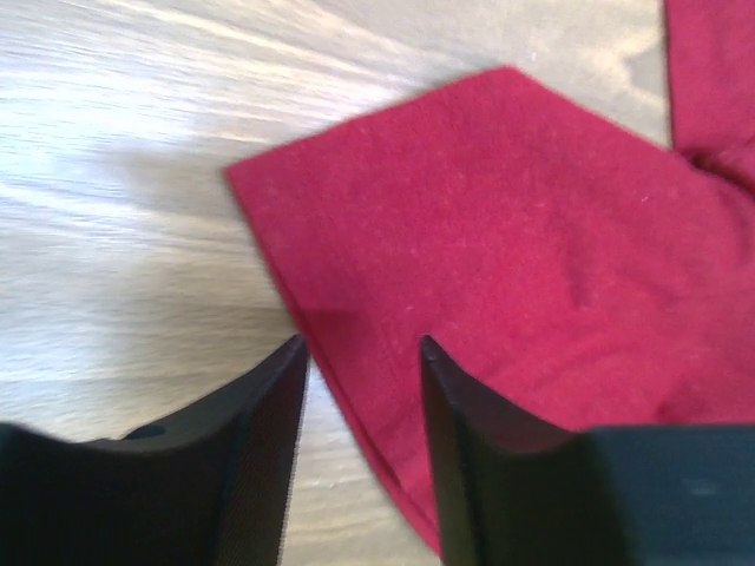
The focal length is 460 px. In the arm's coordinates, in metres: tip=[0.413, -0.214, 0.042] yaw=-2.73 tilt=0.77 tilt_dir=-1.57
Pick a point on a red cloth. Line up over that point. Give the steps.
Red cloth: pixel (480, 215)
Where the gripper would land: (342, 330)
Offset right in the picture ≈ 0.056 m
Offset up in the picture ≈ 0.041 m
Picture right, in the arm's axes = (cos(yaw), sin(yaw)) = (cos(-2.73), sin(-2.73)) = (-0.916, -0.400)
Picture up, in the arm's axes = (-sin(yaw), cos(yaw)) = (0.400, -0.916)
Move = offset right × picture right + offset up × picture up = 0.056 × (-0.916, -0.400) + 0.041 × (0.400, -0.916) = (-0.035, -0.060) m
New position = tip + move = (0.413, -0.214) + (-0.035, -0.060) = (0.378, -0.274) m
Length of the move = √((-0.035)² + (-0.060)²) = 0.069 m
Lined up before the move (within 0.02 m)? 0.069 ≥ 0.02, so no
